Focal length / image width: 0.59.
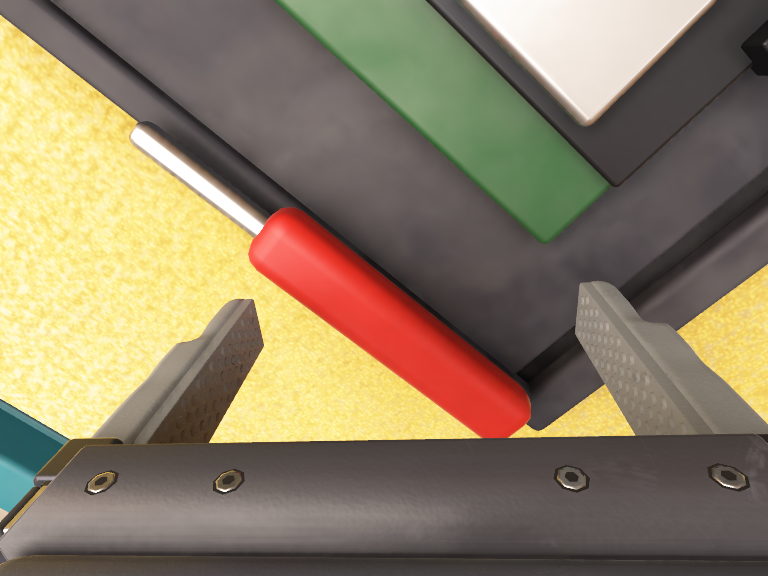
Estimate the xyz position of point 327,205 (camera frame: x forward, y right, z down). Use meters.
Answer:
(0.182, -0.022, -0.032)

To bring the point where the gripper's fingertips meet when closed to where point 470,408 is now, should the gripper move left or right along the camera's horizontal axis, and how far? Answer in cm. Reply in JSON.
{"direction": "right", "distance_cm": 2.4}

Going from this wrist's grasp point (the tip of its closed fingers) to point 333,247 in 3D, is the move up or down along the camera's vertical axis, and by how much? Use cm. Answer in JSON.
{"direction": "up", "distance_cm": 2.4}

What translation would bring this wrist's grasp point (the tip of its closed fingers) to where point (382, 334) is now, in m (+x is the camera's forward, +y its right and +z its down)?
(0.007, -0.011, 0.007)

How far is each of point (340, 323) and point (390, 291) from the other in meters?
0.022

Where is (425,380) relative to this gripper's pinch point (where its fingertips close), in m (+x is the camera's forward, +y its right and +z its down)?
(0.015, 0.006, 0.026)

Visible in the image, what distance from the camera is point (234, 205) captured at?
0.161 m

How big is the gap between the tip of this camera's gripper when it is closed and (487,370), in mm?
42

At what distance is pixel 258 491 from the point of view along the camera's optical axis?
0.224ft

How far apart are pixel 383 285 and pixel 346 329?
2.1 centimetres

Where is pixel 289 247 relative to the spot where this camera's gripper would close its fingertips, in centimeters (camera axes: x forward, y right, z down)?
(-0.4, -4.2, -2.4)

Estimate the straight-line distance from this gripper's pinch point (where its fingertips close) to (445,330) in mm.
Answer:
23

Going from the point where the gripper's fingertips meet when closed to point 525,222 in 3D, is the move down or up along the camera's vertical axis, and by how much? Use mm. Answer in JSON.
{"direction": "up", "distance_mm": 33}

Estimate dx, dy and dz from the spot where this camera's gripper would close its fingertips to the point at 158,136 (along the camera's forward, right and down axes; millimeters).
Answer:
(-9, -85, -60)

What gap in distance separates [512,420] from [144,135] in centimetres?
16.8

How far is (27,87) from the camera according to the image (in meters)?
0.203

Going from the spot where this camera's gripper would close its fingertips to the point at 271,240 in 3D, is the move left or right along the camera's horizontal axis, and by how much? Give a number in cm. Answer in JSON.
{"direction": "left", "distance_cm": 4.9}

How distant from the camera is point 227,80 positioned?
0.541ft

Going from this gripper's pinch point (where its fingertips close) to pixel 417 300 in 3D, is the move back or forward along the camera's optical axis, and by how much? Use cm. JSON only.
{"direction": "forward", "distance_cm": 2.9}

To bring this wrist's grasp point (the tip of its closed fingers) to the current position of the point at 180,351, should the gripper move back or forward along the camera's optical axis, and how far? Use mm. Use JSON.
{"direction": "back", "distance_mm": 30}
